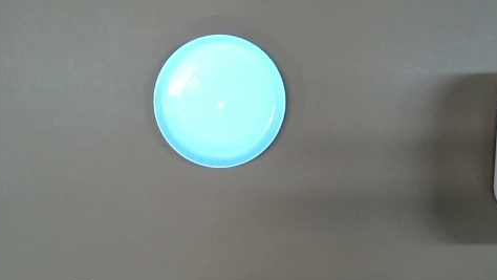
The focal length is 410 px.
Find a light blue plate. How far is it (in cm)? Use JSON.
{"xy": [218, 88], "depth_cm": 58.0}
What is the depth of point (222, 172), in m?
0.602
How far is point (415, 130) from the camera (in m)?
0.597
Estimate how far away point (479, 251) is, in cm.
62.1
